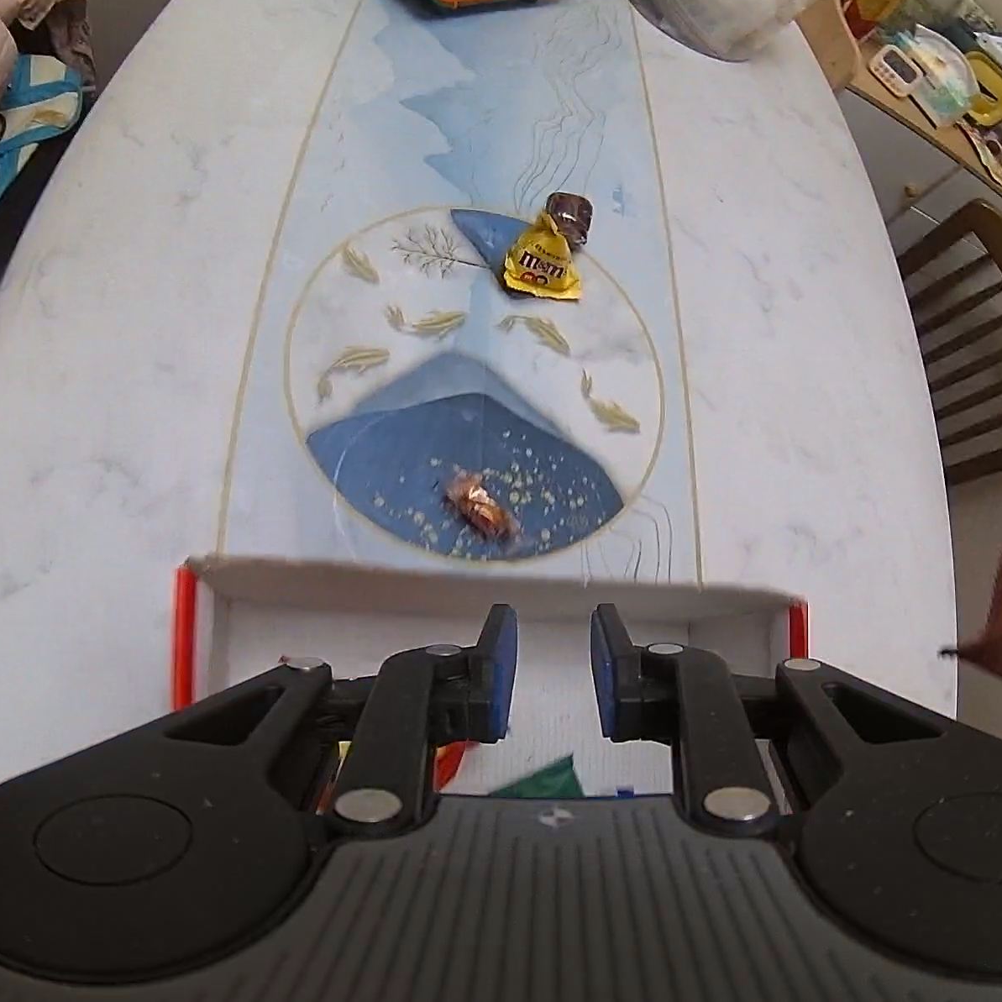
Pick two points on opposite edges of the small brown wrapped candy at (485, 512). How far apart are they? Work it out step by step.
Actual size ≈ 4.7 cm
Opposite edges: (454, 478), (509, 538)
Apparent size = √((509 − 454)² + (538 − 478)²) = 81 px
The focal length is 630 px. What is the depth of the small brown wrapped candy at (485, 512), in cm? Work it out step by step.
Depth = focal length × actual size / apparent size = 630 × 4.7 / 81 = 36.6 cm
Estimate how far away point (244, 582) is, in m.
0.228
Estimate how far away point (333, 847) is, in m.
0.053
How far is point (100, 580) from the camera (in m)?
0.267
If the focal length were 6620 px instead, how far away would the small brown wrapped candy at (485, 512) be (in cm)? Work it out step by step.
Depth = focal length × actual size / apparent size = 6620 × 4.7 / 81 = 384.1 cm
